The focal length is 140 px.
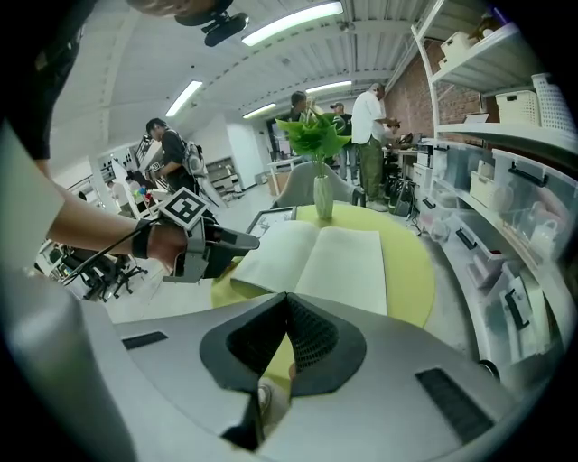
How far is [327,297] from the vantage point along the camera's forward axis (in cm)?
19.4

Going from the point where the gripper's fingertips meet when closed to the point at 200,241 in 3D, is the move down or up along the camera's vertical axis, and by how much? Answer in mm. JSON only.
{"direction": "up", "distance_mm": 32}

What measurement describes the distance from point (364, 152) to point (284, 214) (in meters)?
1.671

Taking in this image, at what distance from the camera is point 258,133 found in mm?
4478

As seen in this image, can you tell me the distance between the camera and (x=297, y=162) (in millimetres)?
2848

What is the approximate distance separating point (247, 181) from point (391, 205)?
429.4 centimetres

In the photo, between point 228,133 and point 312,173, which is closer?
point 312,173

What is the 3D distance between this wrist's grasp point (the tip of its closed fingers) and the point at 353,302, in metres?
0.138

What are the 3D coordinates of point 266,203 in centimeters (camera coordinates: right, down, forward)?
(-47.3, -51.4, 278.6)

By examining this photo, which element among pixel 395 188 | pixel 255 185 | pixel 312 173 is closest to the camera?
pixel 312 173

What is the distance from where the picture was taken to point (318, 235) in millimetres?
329

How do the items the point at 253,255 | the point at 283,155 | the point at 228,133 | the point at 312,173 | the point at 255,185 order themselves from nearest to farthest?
the point at 253,255 < the point at 312,173 < the point at 283,155 < the point at 228,133 < the point at 255,185

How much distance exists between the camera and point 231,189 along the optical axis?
4052 mm

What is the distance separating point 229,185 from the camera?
13.064 ft

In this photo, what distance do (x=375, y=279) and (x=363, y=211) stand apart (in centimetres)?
26.2

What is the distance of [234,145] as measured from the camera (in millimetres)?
3765

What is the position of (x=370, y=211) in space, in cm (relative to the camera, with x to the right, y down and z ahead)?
(25.9, -5.3, 39.6)

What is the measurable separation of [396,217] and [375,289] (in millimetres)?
1686

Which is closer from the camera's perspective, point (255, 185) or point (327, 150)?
point (327, 150)

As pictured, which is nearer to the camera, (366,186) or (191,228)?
(191,228)

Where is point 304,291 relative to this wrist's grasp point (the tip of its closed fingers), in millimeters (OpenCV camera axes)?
(32, 51, 105)

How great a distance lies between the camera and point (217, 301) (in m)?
0.230

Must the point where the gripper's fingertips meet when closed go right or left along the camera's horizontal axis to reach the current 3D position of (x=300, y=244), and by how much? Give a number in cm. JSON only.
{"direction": "right", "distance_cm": 3.0}

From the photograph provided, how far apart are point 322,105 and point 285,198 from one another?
5.129m

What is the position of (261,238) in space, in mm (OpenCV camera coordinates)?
(-71, 27, 340)

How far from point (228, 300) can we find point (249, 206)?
285.0 cm

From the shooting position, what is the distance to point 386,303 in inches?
6.44
